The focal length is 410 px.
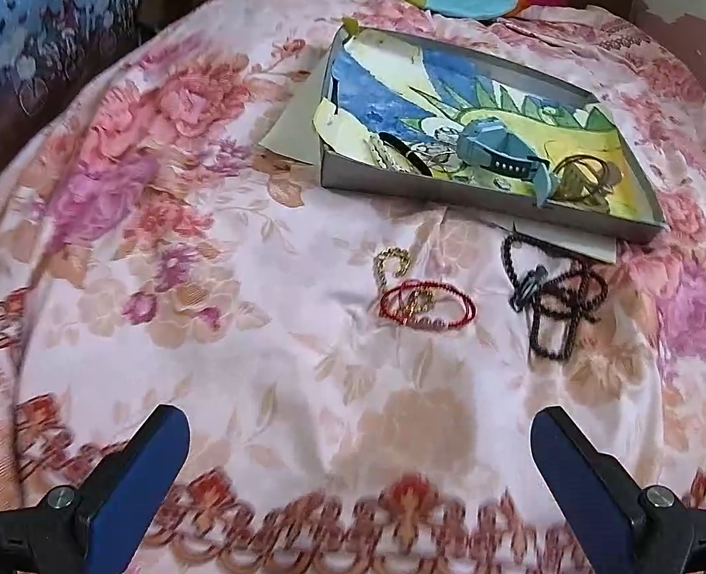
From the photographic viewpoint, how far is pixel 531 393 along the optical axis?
224 millimetres

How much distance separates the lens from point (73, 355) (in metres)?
0.187

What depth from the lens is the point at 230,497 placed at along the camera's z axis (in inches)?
6.64

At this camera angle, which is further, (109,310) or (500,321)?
(500,321)

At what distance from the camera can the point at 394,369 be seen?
8.85 inches

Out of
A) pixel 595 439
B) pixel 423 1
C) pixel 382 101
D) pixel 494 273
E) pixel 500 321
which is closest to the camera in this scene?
pixel 595 439

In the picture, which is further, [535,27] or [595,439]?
[535,27]

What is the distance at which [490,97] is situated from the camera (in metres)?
0.431

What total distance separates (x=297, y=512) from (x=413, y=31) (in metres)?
0.623

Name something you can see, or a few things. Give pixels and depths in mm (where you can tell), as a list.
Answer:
- gold chain (404, 256)
- red bead bracelet (427, 304)
- black bead necklace (556, 290)
- blue watch (501, 151)
- shallow grey box (386, 181): 303 mm

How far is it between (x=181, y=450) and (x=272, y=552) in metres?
0.083

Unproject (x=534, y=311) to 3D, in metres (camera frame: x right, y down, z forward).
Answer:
(0.136, 0.018, 0.288)

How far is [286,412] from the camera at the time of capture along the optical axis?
0.199m

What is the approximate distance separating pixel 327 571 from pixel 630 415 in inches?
7.58

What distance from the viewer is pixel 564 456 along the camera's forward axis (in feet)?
0.273

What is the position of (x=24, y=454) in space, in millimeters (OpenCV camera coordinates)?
(-156, 78, 135)

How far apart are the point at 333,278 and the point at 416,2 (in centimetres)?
113.0

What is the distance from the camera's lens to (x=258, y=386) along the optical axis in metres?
0.206
